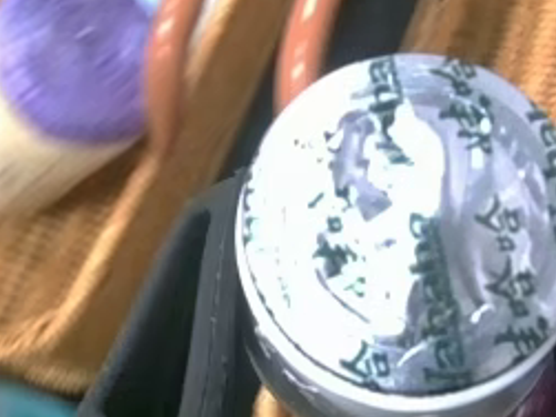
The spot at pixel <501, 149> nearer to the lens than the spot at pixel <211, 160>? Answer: Yes.
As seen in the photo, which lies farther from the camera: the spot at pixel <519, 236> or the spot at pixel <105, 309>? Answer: The spot at pixel <105, 309>.
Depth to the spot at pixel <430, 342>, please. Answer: Around 82 millimetres.
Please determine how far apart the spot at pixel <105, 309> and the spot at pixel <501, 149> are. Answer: Around 219 millimetres.
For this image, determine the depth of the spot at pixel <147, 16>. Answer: Around 268 millimetres.
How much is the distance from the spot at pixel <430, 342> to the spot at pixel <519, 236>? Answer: Around 17 millimetres.
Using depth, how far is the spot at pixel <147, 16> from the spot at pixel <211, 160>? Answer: Around 84 millimetres.
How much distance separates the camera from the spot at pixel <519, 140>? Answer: Around 90 millimetres.
